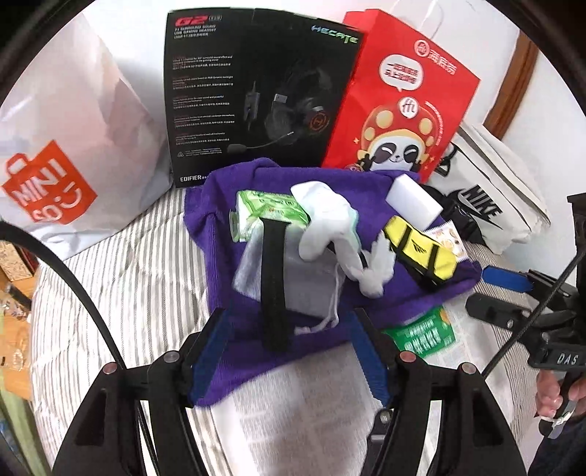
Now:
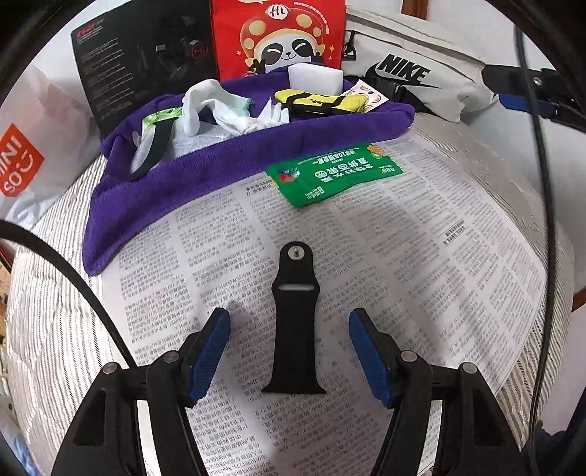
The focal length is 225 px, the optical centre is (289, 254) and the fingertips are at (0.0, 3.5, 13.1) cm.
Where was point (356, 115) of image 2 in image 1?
[445, 282]
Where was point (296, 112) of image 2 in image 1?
[400, 259]
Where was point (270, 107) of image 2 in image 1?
[381, 246]
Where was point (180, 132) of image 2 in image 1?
[291, 246]
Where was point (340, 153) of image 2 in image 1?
[423, 323]
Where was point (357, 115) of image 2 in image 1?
[445, 282]
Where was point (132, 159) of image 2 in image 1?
[234, 265]
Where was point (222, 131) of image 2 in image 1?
[336, 265]
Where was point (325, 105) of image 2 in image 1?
[424, 260]
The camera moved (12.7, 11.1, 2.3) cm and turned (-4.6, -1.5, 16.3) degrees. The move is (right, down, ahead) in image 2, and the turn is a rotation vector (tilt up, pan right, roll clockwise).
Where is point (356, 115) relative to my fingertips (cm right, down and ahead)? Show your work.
In image 1: (445, 282)
Lens distortion: too large to triangulate
Depth ≈ 18.5 cm
Right of the camera ≈ 6.6 cm
Down from the camera ≈ -13.8 cm
Offset = (right, down, depth) - fingertips = (6.6, -13.8, 18.5) - (0.0, 3.5, 13.1) = (6.6, -17.3, 5.4) cm
Between the fingers? no
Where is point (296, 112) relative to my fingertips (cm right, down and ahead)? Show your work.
In image 1: (400, 259)
Lens distortion: too large to triangulate
Depth ≈ 22.3 cm
Right of the camera ≈ 0.8 cm
Down from the camera ≈ -16.4 cm
Offset = (right, down, depth) - fingertips = (0.8, -16.4, 22.3) - (0.0, 3.5, 13.1) = (0.8, -19.9, 9.2) cm
Between the fingers? no
